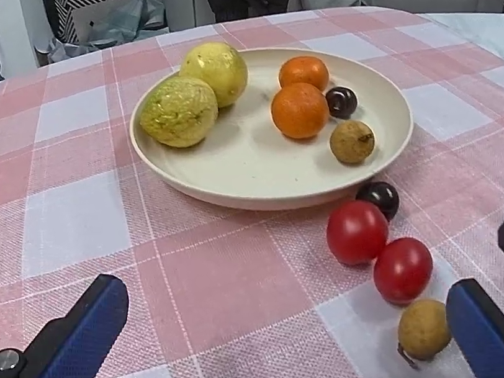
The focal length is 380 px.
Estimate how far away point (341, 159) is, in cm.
24.2
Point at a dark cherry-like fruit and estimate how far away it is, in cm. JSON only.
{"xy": [342, 102], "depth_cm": 28.4}
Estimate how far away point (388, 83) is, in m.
0.29
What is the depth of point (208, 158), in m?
0.26
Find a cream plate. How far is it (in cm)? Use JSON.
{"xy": [246, 167], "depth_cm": 24.8}
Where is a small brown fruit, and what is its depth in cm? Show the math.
Pixel: (352, 141)
Edges: (336, 126), (367, 157)
Span in pixels = sqrt((367 - 336)**2 + (157 - 126)**2) = 44 px
Actual span ~ 2.7 cm
Distance = focal length * actual span / span in pixels = 380 * 2.7 / 44 = 23.3 cm
